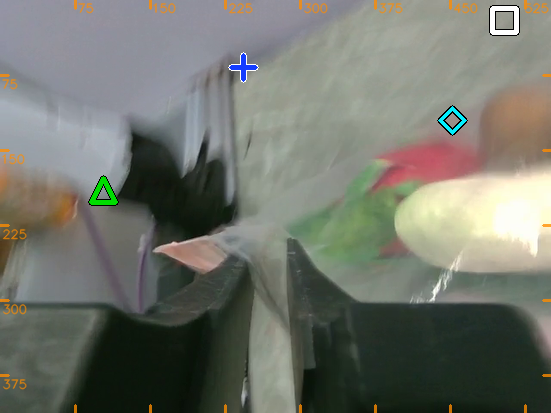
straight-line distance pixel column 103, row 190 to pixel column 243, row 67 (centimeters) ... 36.9
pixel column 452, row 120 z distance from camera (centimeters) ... 33.6
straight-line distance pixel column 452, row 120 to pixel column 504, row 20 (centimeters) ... 12.8
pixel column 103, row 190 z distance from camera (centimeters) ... 32.6
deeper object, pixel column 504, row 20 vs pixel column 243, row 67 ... pixel column 243, row 67
